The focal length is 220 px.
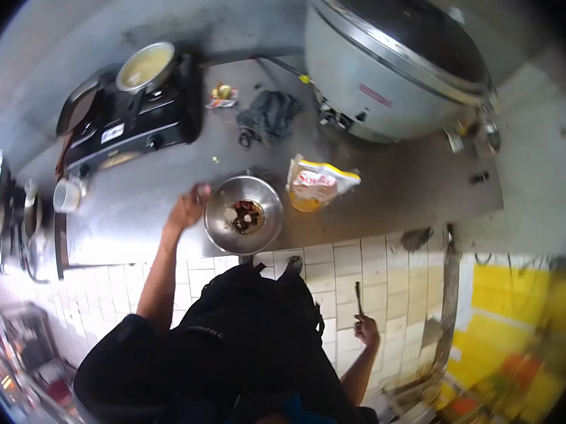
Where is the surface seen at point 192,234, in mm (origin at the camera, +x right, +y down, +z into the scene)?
(-593, 148, 1334)

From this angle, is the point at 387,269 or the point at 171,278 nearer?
the point at 171,278

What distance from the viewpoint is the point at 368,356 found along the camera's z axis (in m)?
0.476

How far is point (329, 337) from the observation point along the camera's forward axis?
1.280 m

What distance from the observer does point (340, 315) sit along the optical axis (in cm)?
129.4

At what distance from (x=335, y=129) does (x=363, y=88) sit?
0.295 metres

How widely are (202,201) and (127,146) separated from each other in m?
0.361

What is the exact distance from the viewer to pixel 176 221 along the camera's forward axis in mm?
405

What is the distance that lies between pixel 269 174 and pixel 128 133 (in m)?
0.472

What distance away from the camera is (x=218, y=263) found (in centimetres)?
135.1

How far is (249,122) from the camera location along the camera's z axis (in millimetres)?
595

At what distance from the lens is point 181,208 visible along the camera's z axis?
0.424 meters

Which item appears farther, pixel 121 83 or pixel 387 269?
pixel 387 269

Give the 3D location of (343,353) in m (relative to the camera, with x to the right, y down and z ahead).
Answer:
(0.433, 0.993, 1.254)

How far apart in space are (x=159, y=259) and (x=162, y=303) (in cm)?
9.4

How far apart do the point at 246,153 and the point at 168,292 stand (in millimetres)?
429

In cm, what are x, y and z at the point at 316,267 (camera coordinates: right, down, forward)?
(21.3, 35.4, 135.3)

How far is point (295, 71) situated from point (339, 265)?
1.163 m

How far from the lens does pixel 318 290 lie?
1348 millimetres

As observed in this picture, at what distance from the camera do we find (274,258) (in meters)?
1.356
